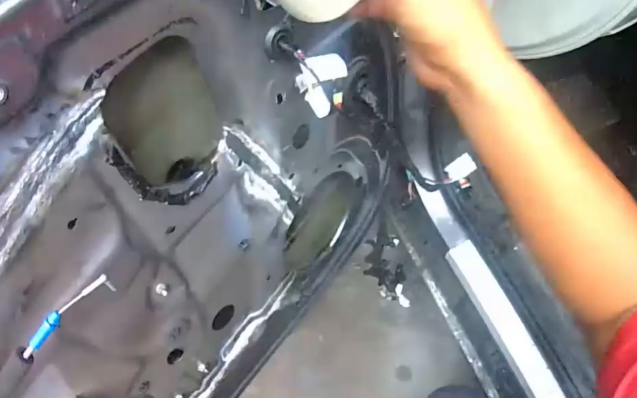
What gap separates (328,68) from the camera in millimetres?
336

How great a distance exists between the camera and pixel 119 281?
30.7 cm

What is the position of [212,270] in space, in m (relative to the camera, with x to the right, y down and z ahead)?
(-0.116, 0.076, 0.435)

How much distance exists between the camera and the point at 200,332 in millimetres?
457

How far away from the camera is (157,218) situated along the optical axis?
332 mm

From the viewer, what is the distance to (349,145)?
0.544 meters

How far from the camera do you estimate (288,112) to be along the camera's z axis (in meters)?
0.396

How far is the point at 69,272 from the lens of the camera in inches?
10.35

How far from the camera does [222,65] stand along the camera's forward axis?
327 millimetres

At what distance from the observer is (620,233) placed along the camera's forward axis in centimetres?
25.4
